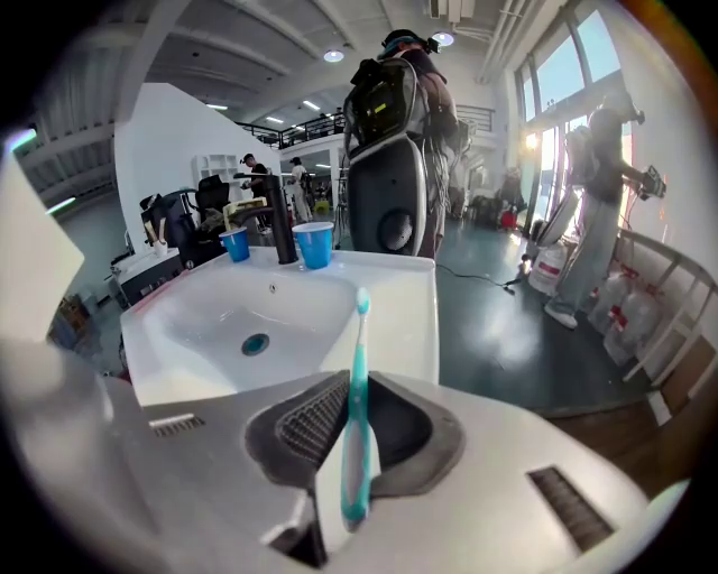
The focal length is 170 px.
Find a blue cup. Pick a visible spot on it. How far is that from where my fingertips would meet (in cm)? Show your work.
Where the fingertips would meet: at (350, 365), depth ≈ 10.7 cm
Blue cup: at (312, 235), depth ≈ 28.1 cm
Forward = object depth - fingertip depth = 28.1 - 10.7 = 17.4 cm
Right of the fingertips ≈ -7.7 cm
Down from the fingertips ≈ -14.1 cm
Total distance = sqrt(forward^2 + right^2 + down^2) = sqrt(17.4^2 + (-7.7)^2 + (-14.1)^2) = 23.7 cm
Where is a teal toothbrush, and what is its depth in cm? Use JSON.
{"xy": [360, 389], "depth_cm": 9.9}
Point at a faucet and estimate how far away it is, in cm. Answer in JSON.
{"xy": [277, 204], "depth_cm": 28.5}
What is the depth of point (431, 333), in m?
0.160
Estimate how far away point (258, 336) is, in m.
0.308
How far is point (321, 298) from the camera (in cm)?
27.1
